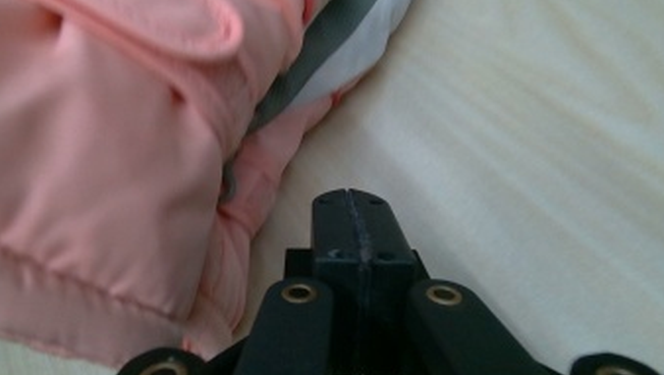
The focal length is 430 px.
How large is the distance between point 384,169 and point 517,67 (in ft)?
0.213

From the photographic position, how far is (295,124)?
0.153 metres

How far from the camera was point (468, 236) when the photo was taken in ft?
0.457

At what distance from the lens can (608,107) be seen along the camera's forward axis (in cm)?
15.3

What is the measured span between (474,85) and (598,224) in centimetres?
6.3

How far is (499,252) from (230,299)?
0.084m

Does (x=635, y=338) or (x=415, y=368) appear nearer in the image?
(x=415, y=368)

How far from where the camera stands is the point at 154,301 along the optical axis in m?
0.077

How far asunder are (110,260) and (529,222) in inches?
4.77

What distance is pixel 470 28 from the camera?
17.4 cm

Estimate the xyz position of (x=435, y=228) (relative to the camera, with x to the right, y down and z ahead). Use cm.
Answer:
(3.3, 1.3, 14.1)

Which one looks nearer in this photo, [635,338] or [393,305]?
[393,305]

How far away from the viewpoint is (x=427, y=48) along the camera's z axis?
0.566 ft

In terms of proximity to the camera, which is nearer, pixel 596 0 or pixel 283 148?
pixel 283 148

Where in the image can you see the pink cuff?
(65,183)

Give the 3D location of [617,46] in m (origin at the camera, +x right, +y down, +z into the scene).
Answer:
(0.104, -0.052, 0.163)

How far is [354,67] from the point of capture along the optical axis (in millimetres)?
159

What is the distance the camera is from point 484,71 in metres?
0.165
